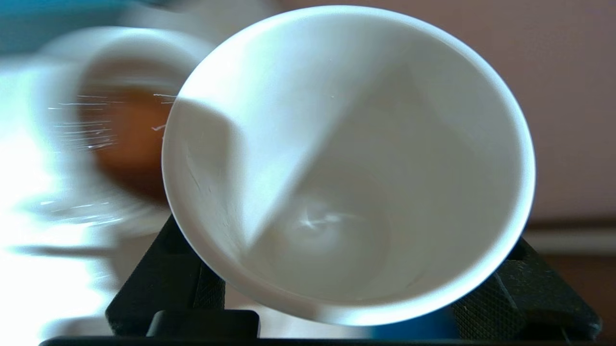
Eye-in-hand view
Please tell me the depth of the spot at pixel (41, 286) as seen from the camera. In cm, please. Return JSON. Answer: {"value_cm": 16}
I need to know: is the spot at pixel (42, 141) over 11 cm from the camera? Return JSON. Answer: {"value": true}
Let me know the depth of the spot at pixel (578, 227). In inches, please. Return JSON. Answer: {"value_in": 16}
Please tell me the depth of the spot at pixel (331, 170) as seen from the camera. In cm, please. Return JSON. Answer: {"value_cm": 13}
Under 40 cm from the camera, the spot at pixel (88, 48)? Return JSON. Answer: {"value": true}
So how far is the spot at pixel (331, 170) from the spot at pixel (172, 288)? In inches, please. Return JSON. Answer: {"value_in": 3}
